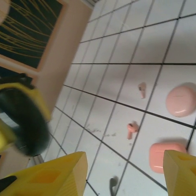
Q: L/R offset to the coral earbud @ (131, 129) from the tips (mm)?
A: right: 16 mm
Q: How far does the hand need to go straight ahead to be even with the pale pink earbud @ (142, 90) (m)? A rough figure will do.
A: ~0.23 m
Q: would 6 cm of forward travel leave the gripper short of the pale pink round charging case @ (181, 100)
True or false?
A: true
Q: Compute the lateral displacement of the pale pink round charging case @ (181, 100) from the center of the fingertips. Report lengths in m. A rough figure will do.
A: right: 0.09 m
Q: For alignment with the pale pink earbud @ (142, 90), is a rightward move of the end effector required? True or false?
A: true
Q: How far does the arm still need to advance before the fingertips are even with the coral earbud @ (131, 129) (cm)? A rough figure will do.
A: ~19 cm
